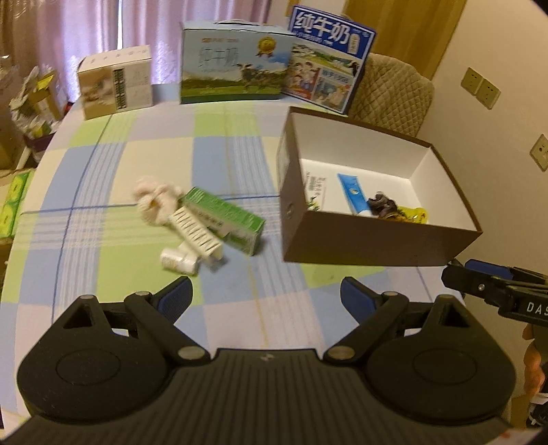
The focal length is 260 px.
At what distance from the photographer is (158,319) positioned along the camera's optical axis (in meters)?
0.074

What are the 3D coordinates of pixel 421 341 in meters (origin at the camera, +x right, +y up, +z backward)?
(0.044, -0.035, -0.058)

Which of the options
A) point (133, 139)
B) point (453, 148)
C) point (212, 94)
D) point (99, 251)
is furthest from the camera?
point (453, 148)

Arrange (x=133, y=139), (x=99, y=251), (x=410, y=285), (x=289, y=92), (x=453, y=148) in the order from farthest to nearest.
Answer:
(x=453, y=148) > (x=289, y=92) > (x=133, y=139) > (x=410, y=285) > (x=99, y=251)

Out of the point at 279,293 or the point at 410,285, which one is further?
the point at 410,285

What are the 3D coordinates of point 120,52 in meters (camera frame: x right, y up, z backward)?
(-0.362, 0.407, -0.452)

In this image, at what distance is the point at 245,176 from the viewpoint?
1.499 ft

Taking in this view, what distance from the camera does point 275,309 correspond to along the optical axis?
1.044 feet

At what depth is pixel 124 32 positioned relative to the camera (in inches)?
38.02

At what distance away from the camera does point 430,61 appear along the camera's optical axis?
0.712 m

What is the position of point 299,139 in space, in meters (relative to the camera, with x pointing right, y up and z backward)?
(0.062, 0.152, -0.479)

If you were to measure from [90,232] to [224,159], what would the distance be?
27.7cm

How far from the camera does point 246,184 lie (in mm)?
446

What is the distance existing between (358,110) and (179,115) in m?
0.583

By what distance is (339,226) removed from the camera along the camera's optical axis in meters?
0.298

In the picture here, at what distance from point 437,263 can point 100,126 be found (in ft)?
2.513

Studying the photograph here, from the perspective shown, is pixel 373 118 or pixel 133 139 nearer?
pixel 133 139

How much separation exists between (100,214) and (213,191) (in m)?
0.196

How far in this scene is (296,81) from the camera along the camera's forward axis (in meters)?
0.656

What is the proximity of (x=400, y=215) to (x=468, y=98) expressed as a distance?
0.683 metres

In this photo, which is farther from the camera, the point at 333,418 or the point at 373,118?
the point at 373,118

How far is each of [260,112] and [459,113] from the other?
0.768 meters

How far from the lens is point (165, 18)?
101.2cm
